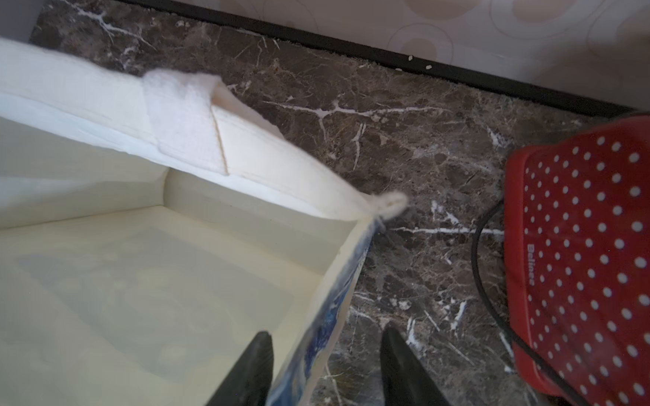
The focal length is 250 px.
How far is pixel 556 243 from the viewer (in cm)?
24.8

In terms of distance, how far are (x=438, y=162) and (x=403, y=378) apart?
1.111 ft

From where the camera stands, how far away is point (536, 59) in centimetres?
34.1

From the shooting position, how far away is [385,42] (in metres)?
0.401

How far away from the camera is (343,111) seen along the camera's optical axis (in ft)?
1.273

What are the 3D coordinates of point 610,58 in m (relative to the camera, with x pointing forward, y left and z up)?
(0.305, -0.354, 0.167)

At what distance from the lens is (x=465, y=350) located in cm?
32.9

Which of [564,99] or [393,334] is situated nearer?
[393,334]

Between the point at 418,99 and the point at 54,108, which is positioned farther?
the point at 418,99

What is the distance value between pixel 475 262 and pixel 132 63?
24.71 inches

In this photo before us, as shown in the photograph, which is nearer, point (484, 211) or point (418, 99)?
point (484, 211)

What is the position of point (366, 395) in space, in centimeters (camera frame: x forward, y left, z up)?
(33.8, -5.7, -24.3)

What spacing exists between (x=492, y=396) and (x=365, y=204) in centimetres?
37.6

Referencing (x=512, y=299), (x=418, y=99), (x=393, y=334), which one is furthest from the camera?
(x=418, y=99)

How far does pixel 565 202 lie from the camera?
0.785ft

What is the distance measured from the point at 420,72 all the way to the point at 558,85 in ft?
0.642

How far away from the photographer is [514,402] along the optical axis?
0.315 metres

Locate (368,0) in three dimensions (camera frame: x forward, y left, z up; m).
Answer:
(0.348, -0.061, 0.266)

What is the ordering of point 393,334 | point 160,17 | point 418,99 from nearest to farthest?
point 393,334, point 418,99, point 160,17

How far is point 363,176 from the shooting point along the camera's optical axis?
0.372 metres

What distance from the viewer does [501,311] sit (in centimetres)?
32.9

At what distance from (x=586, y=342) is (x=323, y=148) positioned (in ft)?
1.128

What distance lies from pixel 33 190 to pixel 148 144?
0.219m
